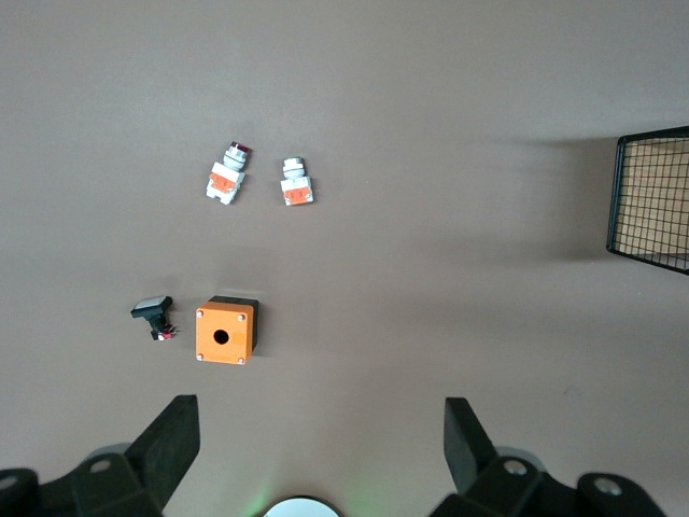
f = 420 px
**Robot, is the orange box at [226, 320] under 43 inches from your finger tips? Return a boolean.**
true

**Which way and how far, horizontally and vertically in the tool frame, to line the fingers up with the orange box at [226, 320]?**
left: 6.2 inches, down: 2.1 inches

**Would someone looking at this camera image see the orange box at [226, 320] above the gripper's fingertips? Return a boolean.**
true

